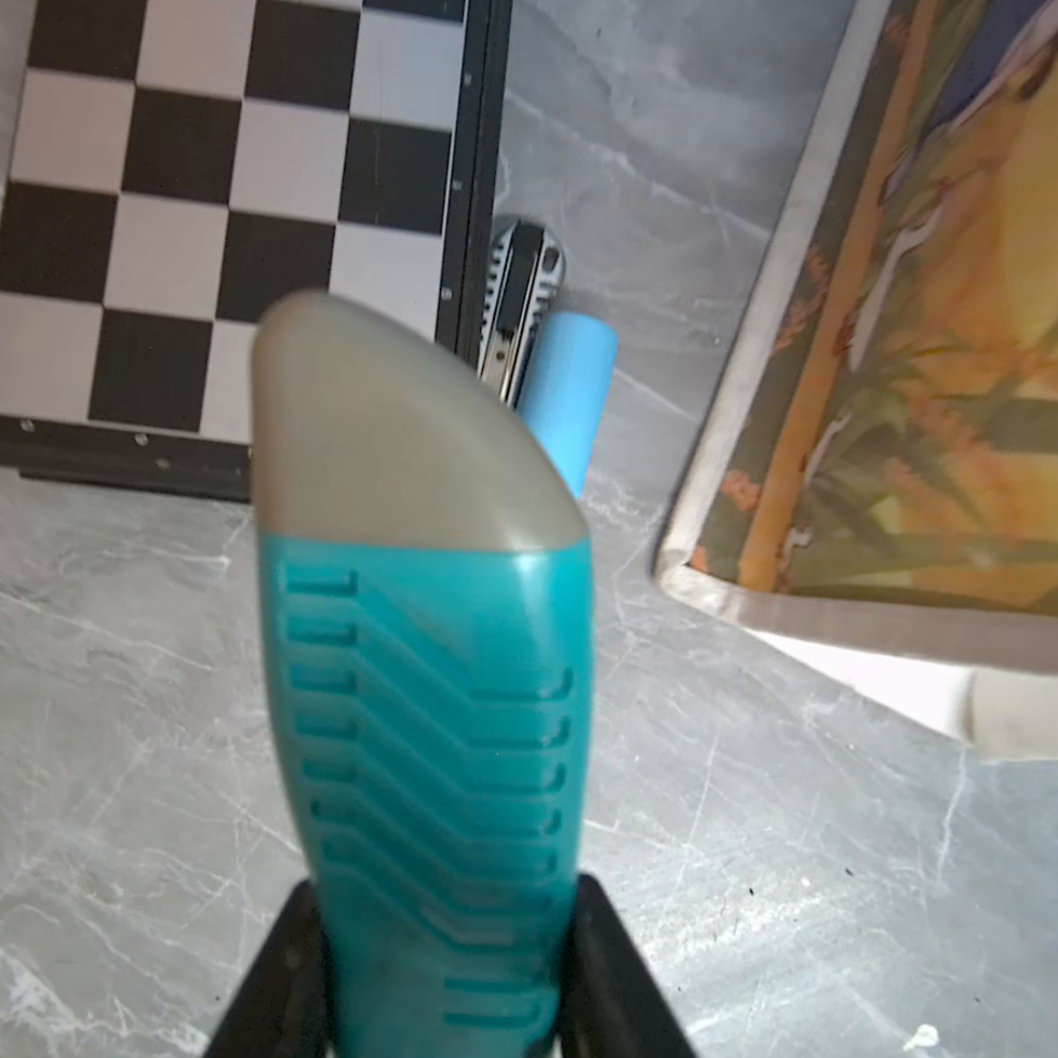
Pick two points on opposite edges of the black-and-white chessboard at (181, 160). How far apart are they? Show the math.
True size ≈ 15.6 cm
Opposite edges: (14, 142), (491, 195)
Size in the image = sqrt((491 - 14)^2 + (195 - 142)^2) = 480 px
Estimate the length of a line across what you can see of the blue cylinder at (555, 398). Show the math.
True size ≈ 2.9 cm
Opposite edges: (522, 389), (602, 411)
Size in the image = sqrt((602 - 522)^2 + (411 - 389)^2) = 83 px
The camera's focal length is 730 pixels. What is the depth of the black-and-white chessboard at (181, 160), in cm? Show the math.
Depth = focal length * true size / size in the image = 730 * 15.6 / 480 = 23.7 cm
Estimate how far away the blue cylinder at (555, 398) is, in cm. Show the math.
Depth = focal length * true size / size in the image = 730 * 2.9 / 83 = 25.5 cm
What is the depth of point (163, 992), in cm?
24.7
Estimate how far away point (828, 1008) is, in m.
0.262
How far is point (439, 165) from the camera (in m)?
0.244
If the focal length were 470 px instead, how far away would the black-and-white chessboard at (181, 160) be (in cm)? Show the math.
Depth = focal length * true size / size in the image = 470 * 15.6 / 480 = 15.3 cm
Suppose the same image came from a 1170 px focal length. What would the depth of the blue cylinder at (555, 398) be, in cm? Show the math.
Depth = focal length * true size / size in the image = 1170 * 2.9 / 83 = 40.9 cm
